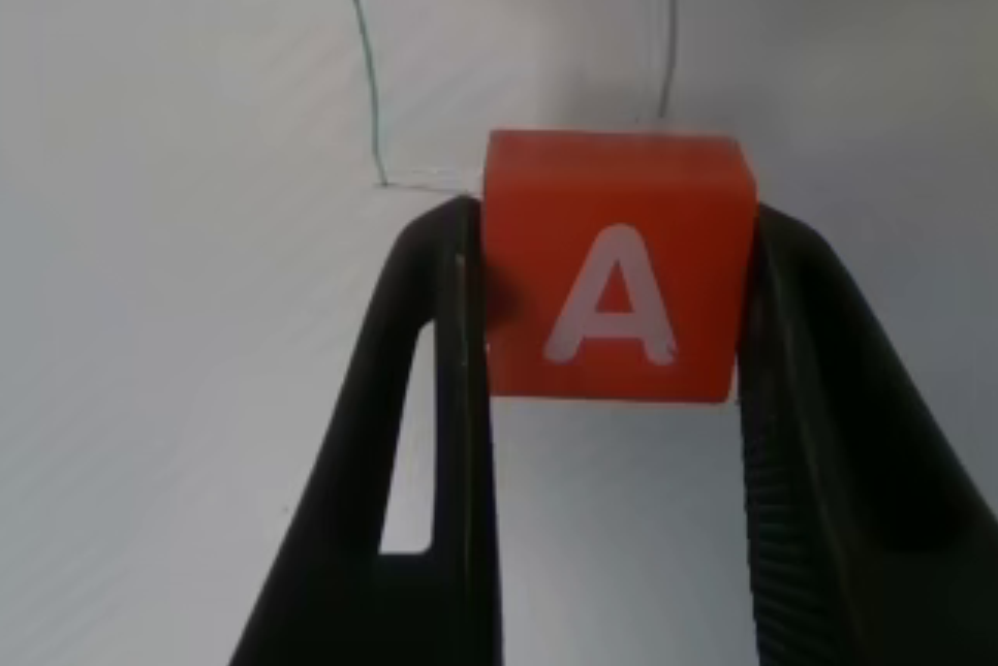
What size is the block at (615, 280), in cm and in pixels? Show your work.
Physical span: about 3.1 cm
Edge pixels: (611, 399), (621, 136)
Span in the image = sqrt((621 - 611)^2 + (399 - 136)^2) = 263 px
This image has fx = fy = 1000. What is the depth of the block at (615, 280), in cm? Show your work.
Distance = focal length * physical span / span in the image = 1000 * 3.1 / 263 = 11.8 cm
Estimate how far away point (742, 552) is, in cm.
18.2
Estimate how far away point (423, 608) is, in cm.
7.4
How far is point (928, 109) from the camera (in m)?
0.149
